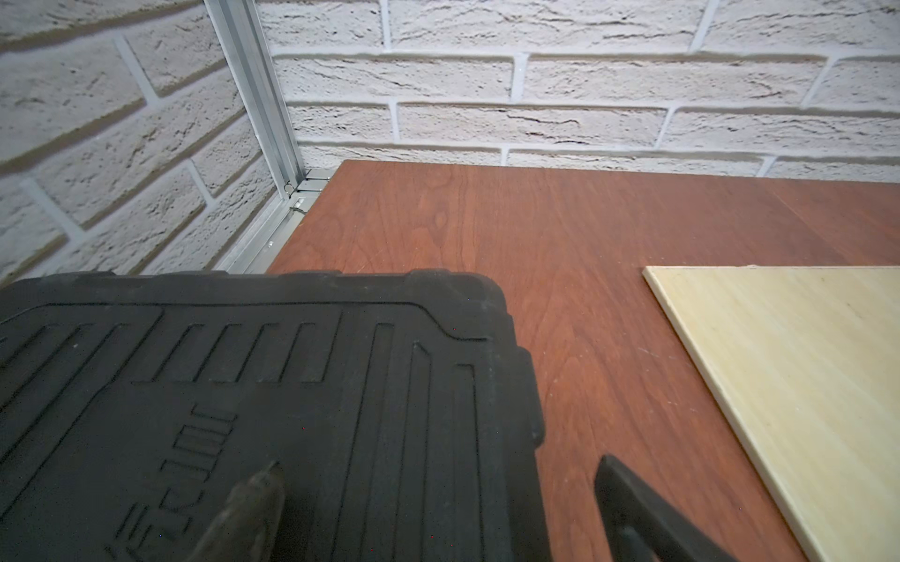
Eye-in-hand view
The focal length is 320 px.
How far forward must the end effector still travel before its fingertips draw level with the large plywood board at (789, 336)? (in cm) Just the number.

12.3

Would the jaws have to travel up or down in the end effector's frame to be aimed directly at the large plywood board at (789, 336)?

down

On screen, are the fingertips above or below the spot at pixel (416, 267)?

below

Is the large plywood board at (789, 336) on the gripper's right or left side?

right

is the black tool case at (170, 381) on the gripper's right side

nope

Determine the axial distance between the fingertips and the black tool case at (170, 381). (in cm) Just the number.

3.6

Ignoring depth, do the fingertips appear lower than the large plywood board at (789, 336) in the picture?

yep

